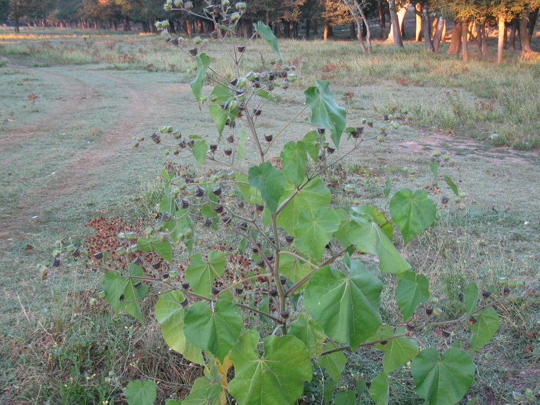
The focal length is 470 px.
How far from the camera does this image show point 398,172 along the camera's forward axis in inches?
248

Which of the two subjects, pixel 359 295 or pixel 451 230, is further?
pixel 451 230

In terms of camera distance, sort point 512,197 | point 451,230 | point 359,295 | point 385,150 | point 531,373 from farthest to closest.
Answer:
point 385,150
point 512,197
point 451,230
point 531,373
point 359,295

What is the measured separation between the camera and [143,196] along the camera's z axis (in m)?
5.23

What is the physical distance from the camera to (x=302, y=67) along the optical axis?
1695 centimetres

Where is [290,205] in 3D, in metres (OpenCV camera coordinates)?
(0.07, 0.01, 1.51)

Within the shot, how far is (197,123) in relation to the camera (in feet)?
30.9

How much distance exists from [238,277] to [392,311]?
3.55ft

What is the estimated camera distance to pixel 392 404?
242 cm

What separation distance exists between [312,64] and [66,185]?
14.1 metres

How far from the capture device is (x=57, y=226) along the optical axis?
15.2 ft

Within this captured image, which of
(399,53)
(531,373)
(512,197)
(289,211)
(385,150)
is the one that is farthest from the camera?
(399,53)

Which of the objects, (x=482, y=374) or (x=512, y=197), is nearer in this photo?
(x=482, y=374)

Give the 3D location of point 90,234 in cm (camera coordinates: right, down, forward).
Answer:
(-166, 30, 439)

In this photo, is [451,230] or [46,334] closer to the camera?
[46,334]

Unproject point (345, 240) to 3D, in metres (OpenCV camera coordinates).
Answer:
(0.23, 0.11, 1.40)

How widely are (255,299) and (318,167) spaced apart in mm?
1443

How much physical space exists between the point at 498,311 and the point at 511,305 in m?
0.10

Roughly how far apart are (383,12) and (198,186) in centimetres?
4152

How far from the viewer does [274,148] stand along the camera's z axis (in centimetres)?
760

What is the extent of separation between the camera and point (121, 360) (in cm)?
261

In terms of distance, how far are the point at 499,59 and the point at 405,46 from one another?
38.2 ft

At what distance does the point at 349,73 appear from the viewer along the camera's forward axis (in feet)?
52.5
